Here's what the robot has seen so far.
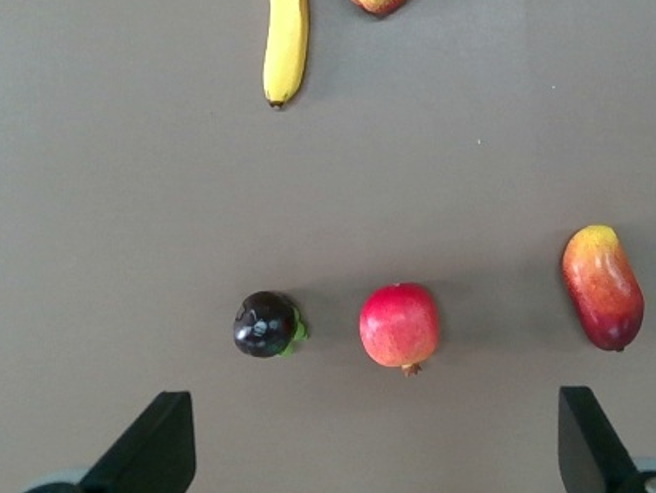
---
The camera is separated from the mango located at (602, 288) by 22in.
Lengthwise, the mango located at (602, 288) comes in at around 5in.
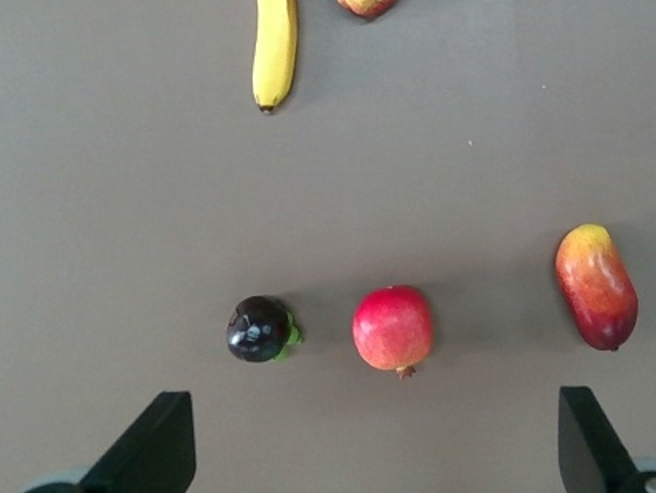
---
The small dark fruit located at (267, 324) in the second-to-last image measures 3in across.
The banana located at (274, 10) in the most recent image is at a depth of 22in.
